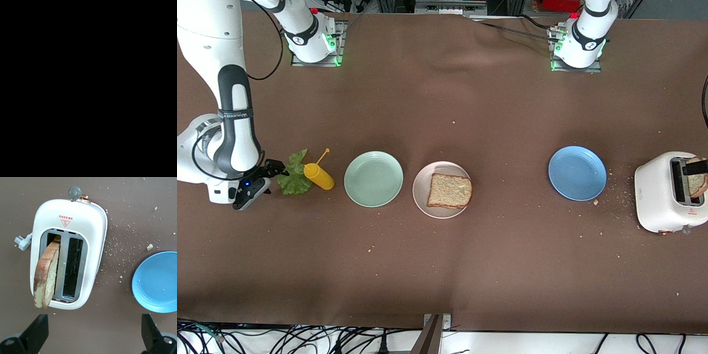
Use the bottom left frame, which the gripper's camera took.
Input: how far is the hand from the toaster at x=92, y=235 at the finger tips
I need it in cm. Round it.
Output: ~15 cm.
